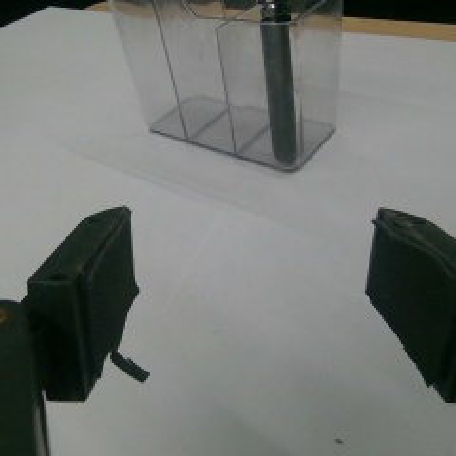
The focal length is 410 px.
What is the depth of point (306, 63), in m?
0.21
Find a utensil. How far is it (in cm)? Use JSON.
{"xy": [280, 90], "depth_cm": 21.0}
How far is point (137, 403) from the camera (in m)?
0.16
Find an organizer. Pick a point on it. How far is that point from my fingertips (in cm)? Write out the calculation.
Where the fingertips would meet: at (252, 251), depth ≈ 11.2 cm
Organizer: at (236, 80), depth ≈ 22.3 cm
Forward = object depth - fingertip depth = 22.3 - 11.2 = 11.1 cm
Right of the fingertips ≈ 0.0 cm
Down from the fingertips ≈ -8.6 cm
Straight-line distance = √(forward² + right² + down²) = √(11.1² + 0.0² + (-8.6)²) = 14.0 cm
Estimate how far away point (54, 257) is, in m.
0.08
